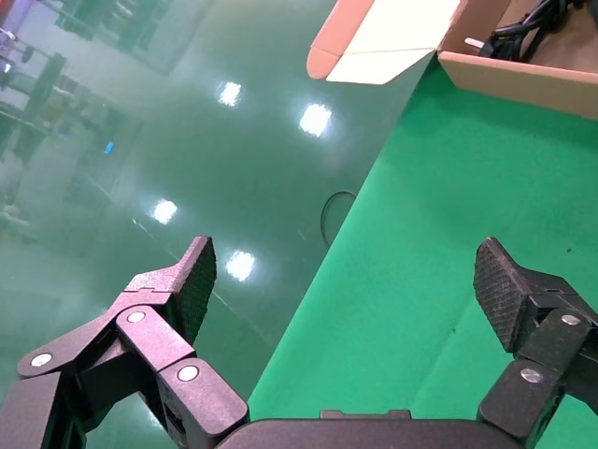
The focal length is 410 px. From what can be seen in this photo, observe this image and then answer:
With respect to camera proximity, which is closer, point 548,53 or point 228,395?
point 228,395

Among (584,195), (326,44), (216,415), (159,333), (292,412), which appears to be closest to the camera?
(216,415)

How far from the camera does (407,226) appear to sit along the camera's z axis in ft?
1.24

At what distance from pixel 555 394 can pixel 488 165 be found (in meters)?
0.30

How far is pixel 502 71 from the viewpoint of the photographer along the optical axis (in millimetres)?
329

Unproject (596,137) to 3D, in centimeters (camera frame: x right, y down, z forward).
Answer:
(22.9, -6.7, 30.0)

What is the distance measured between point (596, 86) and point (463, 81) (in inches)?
4.61

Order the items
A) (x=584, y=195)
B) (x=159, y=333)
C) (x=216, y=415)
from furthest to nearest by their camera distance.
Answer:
1. (x=584, y=195)
2. (x=159, y=333)
3. (x=216, y=415)

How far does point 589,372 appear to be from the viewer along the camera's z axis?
0.10 m

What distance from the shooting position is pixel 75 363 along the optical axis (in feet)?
0.31

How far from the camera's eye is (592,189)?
29.2 cm

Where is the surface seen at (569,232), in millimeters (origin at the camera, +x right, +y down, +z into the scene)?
(204, 6, 294)

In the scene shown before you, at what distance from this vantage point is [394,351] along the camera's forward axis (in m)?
0.35

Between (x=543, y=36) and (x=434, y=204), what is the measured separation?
6.82 inches

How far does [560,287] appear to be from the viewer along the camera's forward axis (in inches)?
4.72

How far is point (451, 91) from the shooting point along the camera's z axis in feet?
1.28

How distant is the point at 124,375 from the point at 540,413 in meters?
0.10

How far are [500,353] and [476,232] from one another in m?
0.10

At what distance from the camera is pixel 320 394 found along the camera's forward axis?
388 mm

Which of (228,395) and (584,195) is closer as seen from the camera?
(228,395)

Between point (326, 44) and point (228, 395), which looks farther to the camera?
point (326, 44)

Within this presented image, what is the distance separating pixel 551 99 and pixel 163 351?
350mm

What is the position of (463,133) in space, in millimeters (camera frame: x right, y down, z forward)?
(153, -85, 370)
